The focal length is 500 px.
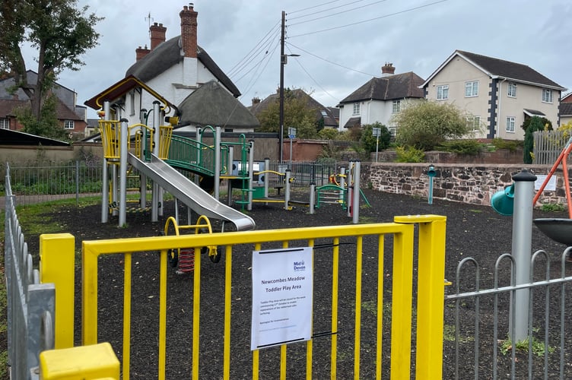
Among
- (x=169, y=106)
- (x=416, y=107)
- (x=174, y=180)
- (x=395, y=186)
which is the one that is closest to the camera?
(x=174, y=180)

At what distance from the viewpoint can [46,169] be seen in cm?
1727

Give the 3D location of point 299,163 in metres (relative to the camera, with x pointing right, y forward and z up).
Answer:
(0.64, 24.09, 1.26)

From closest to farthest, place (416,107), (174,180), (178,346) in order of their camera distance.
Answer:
(178,346) < (174,180) < (416,107)

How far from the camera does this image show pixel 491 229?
1054 cm

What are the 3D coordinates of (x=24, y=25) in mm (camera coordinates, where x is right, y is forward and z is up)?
(-13663, 26203, 8611)

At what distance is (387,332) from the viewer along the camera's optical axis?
4422 millimetres

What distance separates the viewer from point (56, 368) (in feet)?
3.81

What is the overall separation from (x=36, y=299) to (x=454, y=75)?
140 ft

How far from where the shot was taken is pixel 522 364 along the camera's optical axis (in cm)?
379

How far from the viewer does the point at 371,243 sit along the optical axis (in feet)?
28.1

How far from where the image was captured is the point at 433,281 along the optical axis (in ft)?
8.77

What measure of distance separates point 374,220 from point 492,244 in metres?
3.54

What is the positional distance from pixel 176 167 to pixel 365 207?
556cm

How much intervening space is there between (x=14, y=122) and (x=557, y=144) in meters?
48.9

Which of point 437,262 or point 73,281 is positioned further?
point 437,262

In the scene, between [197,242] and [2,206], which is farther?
[2,206]

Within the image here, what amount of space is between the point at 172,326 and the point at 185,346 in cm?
51

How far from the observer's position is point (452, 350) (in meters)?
4.04

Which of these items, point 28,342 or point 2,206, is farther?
point 2,206

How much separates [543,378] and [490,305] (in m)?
1.74

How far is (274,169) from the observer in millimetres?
24188

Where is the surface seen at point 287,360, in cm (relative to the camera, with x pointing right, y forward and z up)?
(1, 382, -130)
